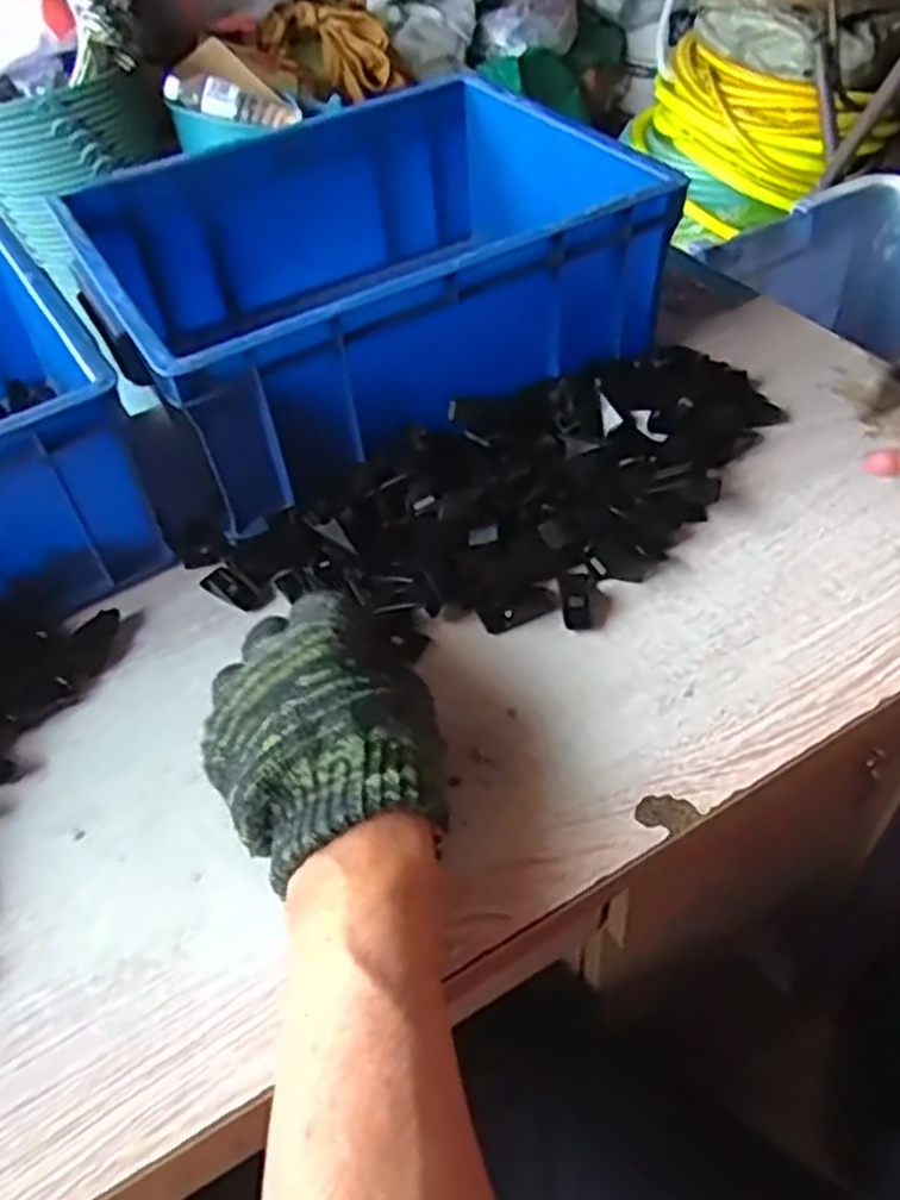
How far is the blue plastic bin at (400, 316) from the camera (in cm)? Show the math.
Opposite edges: (167, 405), (677, 172)
Real size ≈ 38.2 cm
Apparent size = √((677 - 167)² + (405 - 172)²) = 561 px
Focal length ≈ 870 px
Depth = focal length × real size / apparent size = 870 × 38.2 / 561 = 59.2 cm
